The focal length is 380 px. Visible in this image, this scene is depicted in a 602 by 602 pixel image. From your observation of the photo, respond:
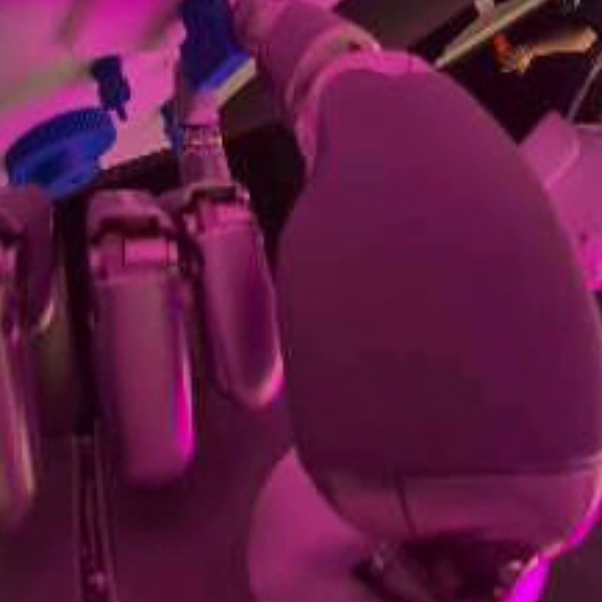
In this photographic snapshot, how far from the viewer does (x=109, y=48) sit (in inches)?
4.19

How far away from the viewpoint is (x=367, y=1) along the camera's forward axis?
0.226 meters

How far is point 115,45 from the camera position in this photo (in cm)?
10.6

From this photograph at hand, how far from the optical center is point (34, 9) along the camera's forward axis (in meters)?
0.075

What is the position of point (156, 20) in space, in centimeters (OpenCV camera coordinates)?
(-5.2, -7.6, 10.7)

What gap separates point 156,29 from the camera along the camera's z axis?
0.112 meters

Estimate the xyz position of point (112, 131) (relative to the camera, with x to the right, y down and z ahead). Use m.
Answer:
(-0.100, -0.066, 0.171)

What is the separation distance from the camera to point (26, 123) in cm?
12.9

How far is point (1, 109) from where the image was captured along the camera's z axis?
108mm

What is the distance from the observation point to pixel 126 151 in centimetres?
25.4

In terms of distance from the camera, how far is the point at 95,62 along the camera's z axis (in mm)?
122
